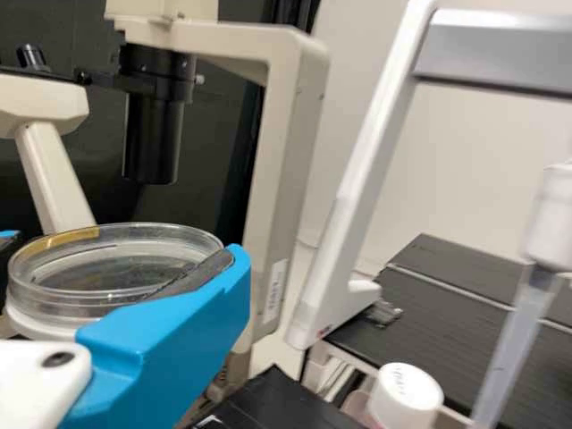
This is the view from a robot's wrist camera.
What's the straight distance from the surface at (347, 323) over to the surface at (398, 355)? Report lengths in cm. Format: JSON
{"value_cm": 4.9}

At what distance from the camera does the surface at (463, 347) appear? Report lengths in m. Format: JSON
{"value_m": 0.360}

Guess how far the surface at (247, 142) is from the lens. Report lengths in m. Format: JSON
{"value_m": 1.125}

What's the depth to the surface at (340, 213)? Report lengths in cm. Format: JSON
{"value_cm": 29.2}

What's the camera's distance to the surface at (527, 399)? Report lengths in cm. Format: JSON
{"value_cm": 30.7}

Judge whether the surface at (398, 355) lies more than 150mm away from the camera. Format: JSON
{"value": true}

